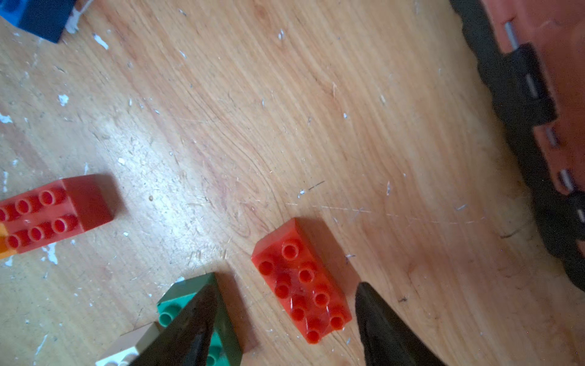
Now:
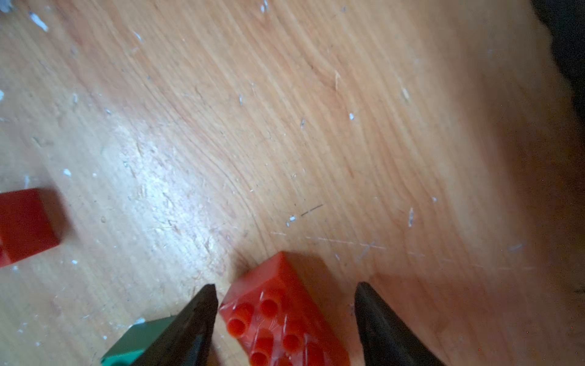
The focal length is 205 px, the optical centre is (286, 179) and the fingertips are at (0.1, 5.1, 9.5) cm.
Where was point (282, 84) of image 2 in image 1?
[294, 91]
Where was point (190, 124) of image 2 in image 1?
[224, 122]
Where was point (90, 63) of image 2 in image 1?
[143, 74]
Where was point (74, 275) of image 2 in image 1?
[124, 245]
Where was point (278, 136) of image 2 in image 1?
[292, 130]
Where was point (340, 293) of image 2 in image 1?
[338, 247]
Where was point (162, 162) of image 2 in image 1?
[201, 151]
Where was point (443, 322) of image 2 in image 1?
[413, 265]
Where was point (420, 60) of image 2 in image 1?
[393, 75]
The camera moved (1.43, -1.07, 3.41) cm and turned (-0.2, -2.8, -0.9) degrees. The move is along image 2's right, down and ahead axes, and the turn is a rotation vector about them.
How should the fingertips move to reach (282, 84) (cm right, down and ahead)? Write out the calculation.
Match in image 1: (294, 91)
Lens distortion: small
Corrected for the turn = (294, 91) rotated by (0.2, 2.8, 0.9) degrees = (305, 90)
Shift in x = 305 − 282 = 23 px
Pixels from centre = 305 − 286 = 19 px
Depth = (focal length × move right − pixels from centre × move ahead) ÷ shift = (205 × 1.43 − 19 × 3.41) ÷ 23 = (293.15 − 64.79) ÷ 23 = 228.36 ÷ 23 = 9.9 cm
Right of the camera ≈ -0.2 cm
Down from the camera ≈ -4.3 cm
From the fingertips = (right, down, depth) − fingertips = (-0.2, -4.3, 9.9) − (0.1, 5.1, 9.5) = (-0.3, -9.4, 0.4) cm
If I closed now, would that point be between the fingertips? no
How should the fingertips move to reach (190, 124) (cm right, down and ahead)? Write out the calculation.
Match in image 1: (224, 122)
Lens distortion: small
Corrected for the turn = (224, 122) rotated by (0.2, 2.8, 0.9) degrees = (236, 121)
Shift in x = 236 − 190 = 46 px
Pixels from centre = 236 − 286 = -50 px
Depth = (focal length × move right − pixels from centre × move ahead) ÷ shift = (205 × 1.43 − (-50) × 3.41) ÷ 46 = (293.15 − (-170.5)) ÷ 46 = 463.65 ÷ 46 = 10.1 cm
Right of the camera ≈ -4.7 cm
Down from the camera ≈ -2.5 cm
From the fingertips = (right, down, depth) − fingertips = (-4.7, -2.5, 10.1) − (0.1, 5.1, 9.5) = (-4.8, -7.6, 0.6) cm
If I closed now, would that point be between the fingertips? no
